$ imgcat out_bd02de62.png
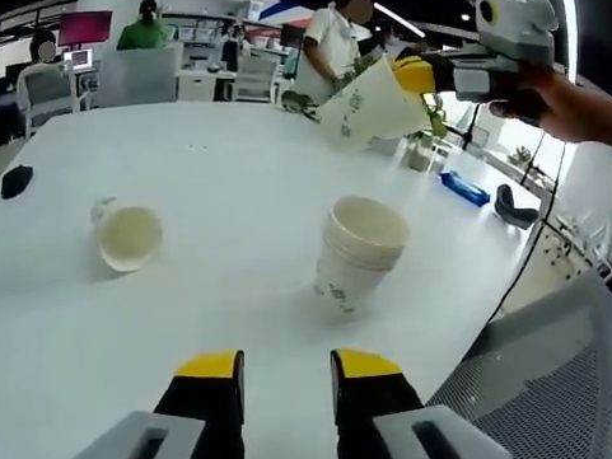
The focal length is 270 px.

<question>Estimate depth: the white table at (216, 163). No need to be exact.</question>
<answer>50 centimeters</answer>
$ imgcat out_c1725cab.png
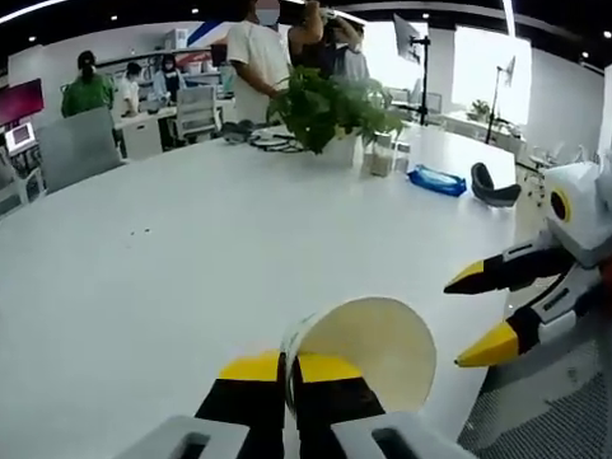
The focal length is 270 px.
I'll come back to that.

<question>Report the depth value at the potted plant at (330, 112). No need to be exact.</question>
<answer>67 centimeters</answer>
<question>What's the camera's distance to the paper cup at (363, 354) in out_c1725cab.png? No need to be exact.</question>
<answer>11 centimeters</answer>
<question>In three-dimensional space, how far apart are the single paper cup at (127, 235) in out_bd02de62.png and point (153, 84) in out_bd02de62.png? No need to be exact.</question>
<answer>143 centimeters</answer>
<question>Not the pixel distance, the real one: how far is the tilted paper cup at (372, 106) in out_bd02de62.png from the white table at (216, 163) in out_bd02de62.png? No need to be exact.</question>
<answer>38 centimeters</answer>
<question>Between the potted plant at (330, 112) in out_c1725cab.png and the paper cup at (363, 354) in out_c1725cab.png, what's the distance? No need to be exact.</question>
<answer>68 centimeters</answer>
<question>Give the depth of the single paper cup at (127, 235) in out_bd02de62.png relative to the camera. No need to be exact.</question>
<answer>22 centimeters</answer>
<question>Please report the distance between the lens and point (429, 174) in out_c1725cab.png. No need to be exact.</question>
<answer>71 centimeters</answer>
